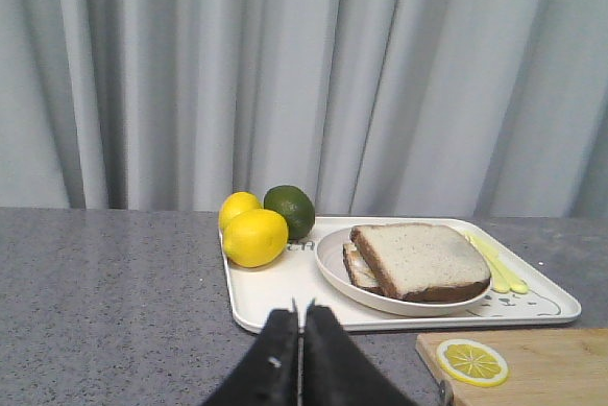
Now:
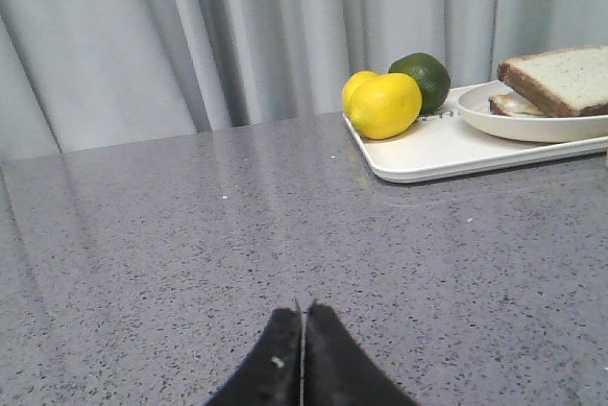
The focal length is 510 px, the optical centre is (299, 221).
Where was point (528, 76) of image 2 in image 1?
[372, 248]
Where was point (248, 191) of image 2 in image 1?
[112, 312]
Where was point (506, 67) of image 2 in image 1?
[357, 233]
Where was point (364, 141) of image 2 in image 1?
[232, 269]
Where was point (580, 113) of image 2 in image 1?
[403, 297]
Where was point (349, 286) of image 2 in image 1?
out of view
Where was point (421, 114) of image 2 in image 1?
[287, 240]
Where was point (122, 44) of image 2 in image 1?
[4, 113]
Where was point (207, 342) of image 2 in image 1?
out of view
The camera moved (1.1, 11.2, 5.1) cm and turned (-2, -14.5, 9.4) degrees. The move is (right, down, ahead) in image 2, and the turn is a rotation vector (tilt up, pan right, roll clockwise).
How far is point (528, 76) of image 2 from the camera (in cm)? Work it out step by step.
Match in image 1: (372, 248)
Lens distortion: small
With the camera's turn undone = (372, 248) rotated by (2, 14.5, -9.4) degrees = (513, 207)
Shift in y = 207 - 76 = 131 px
Pixels from centre = 207 - 221 = -14 px
Depth = (focal length * move down - pixels from centre * move ahead) / shift = (510 * 11.2 - (-14) * 5.1) / 131 = (5712 - (-71.4)) / 131 = 5783.4 / 131 = 44.1 cm
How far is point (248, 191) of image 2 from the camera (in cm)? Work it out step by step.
Match in image 1: (112, 312)
Lens distortion: small
With the camera's turn undone = (112, 312) rotated by (2, 14.5, -9.4) degrees = (263, 307)
Shift in y = 307 - 191 = 116 px
Pixels from centre = 307 - 221 = 86 px
Depth = (focal length * move down - pixels from centre * move ahead) / shift = (510 * 11.2 - 86 * 5.1) / 116 = (5712 - 438.6) / 116 = 5273.4 / 116 = 45.5 cm
